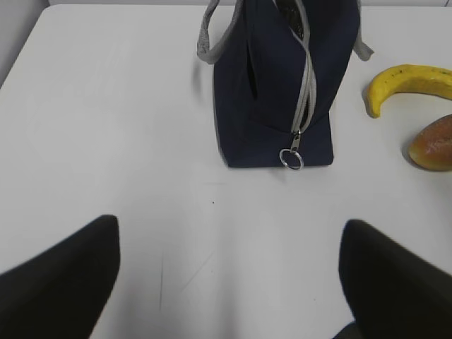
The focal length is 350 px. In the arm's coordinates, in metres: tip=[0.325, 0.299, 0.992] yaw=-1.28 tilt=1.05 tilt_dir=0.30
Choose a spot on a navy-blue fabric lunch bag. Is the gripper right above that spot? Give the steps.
Navy-blue fabric lunch bag: at (280, 56)
Going straight down, the gripper lands: below the image
Error right in the image ≈ 0.045 m
Error up in the image ≈ 0.227 m
Image right, in the arm's axes = (cos(yaw), sin(yaw)) = (cos(-1.28), sin(-1.28)) = (0.287, -0.958)
Image up, in the arm's axes = (-sin(yaw), cos(yaw)) = (0.958, 0.287)
Move = error right × image right + error up × image up = 0.045 × (0.287, -0.958) + 0.227 × (0.958, 0.287) = (0.230, 0.022) m
Target = tip + move = (0.325, 0.299) + (0.230, 0.022) = (0.555, 0.321) m
Distance to move = √(0.230² + 0.022²) = 0.231 m
Lined up (within 0.02 m)? 0.231 ≥ 0.02, so no
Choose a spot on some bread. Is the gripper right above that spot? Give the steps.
Bread: at (431, 148)
Going straight down, the gripper lands: below the image
Error right in the image ≈ 0.242 m
Error up in the image ≈ 0.228 m
Image right, in the arm's axes = (cos(yaw), sin(yaw)) = (cos(-1.28), sin(-1.28)) = (0.287, -0.958)
Image up, in the arm's axes = (-sin(yaw), cos(yaw)) = (0.958, 0.287)
Move = error right × image right + error up × image up = 0.242 × (0.287, -0.958) + 0.228 × (0.958, 0.287) = (0.288, -0.166) m
Target = tip + move = (0.325, 0.299) + (0.288, -0.166) = (0.613, 0.133) m
Distance to move = √(0.288² + (-0.166)²) = 0.332 m
Lined up (within 0.02 m)? 0.332 ≥ 0.02, so no
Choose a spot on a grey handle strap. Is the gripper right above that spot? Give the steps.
Grey handle strap: at (207, 54)
Going straight down, the gripper lands: below the image
Error right in the image ≈ -0.030 m
Error up in the image ≈ 0.332 m
Image right, in the arm's axes = (cos(yaw), sin(yaw)) = (cos(-1.28), sin(-1.28)) = (0.287, -0.958)
Image up, in the arm's axes = (-sin(yaw), cos(yaw)) = (0.958, 0.287)
Move = error right × image right + error up × image up = -0.030 × (0.287, -0.958) + 0.332 × (0.958, 0.287) = (0.309, 0.124) m
Target = tip + move = (0.325, 0.299) + (0.309, 0.124) = (0.634, 0.423) m
Distance to move = √(0.309² + 0.124²) = 0.333 m
Lined up (within 0.02 m)? 0.333 ≥ 0.02, so no
